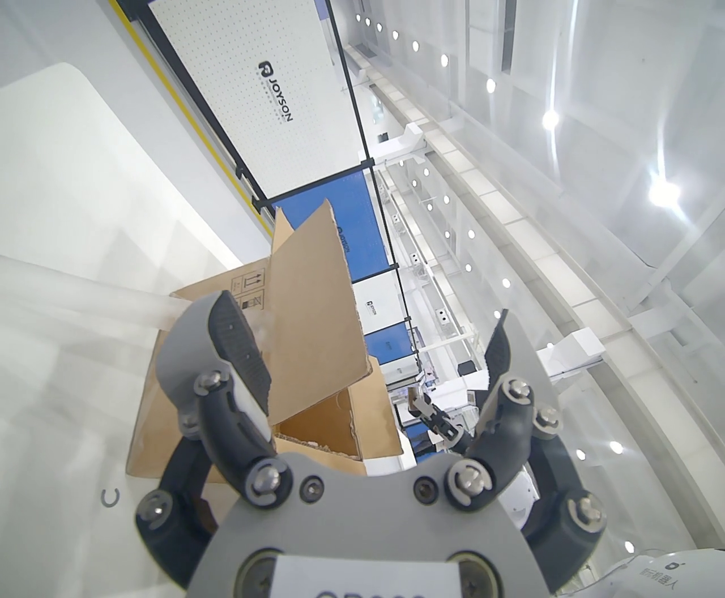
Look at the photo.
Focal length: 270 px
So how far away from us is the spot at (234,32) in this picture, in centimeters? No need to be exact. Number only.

157

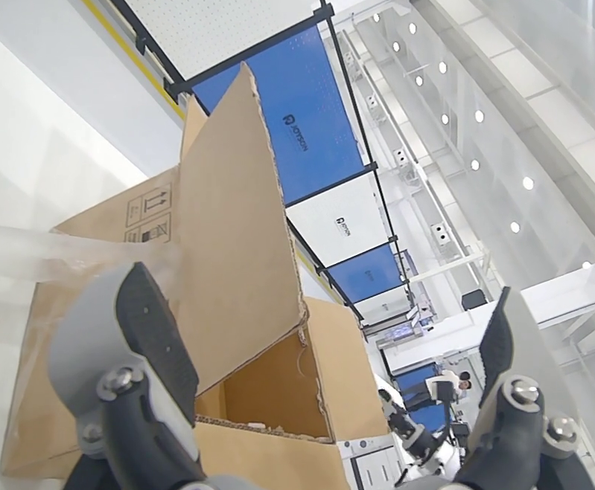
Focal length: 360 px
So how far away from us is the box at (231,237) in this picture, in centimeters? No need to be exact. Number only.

22

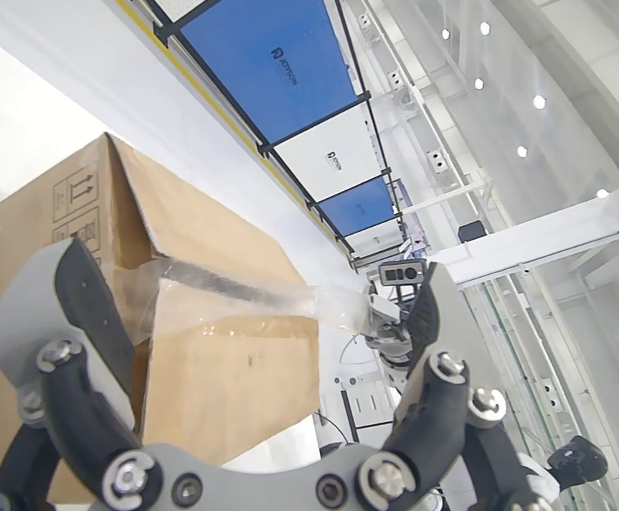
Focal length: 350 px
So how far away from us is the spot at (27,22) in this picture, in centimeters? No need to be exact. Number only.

109

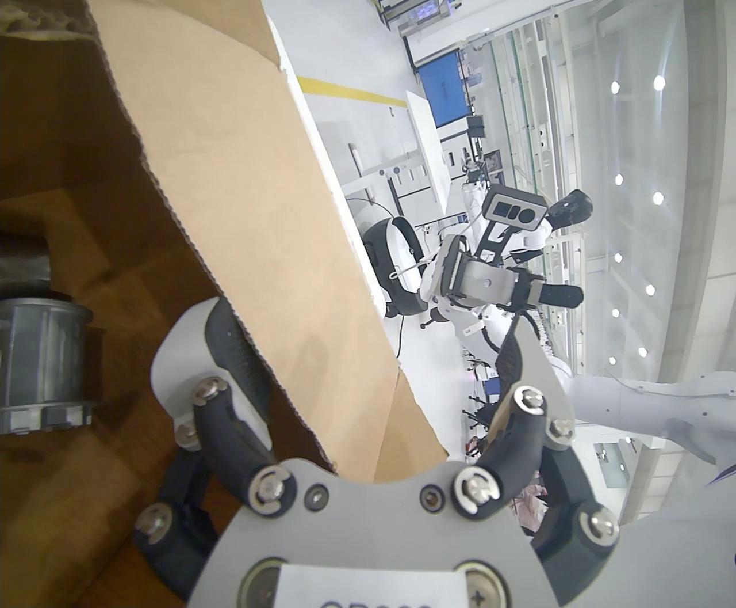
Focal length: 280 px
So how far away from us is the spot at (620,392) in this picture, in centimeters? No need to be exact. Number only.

44

